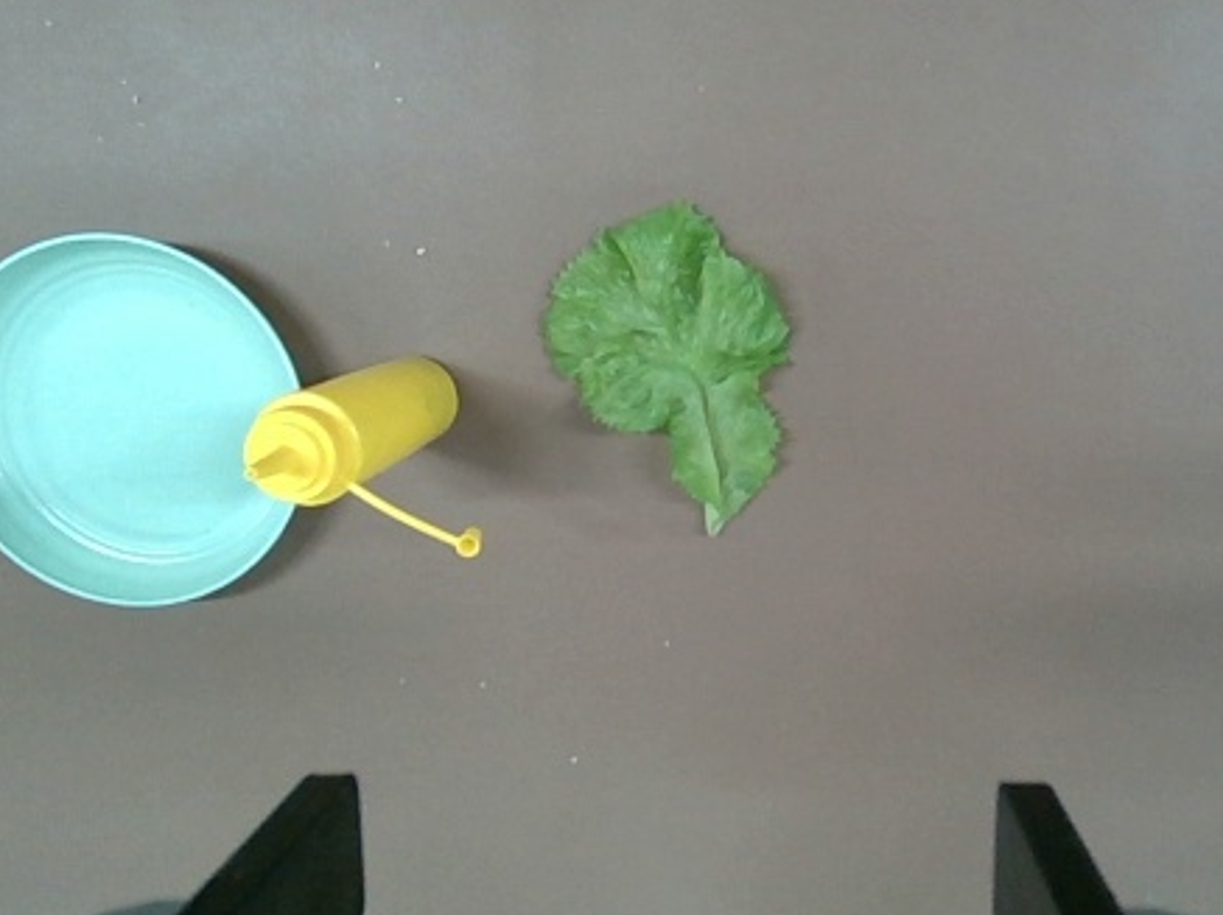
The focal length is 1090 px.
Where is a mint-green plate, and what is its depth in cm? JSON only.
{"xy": [102, 373], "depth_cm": 57.6}
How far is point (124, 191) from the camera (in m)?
0.564
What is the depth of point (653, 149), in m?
0.553
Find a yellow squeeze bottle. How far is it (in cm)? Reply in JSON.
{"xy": [345, 429], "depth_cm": 43.9}
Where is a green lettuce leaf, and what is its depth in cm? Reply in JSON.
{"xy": [661, 325], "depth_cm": 55.6}
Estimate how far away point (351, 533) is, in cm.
59.4
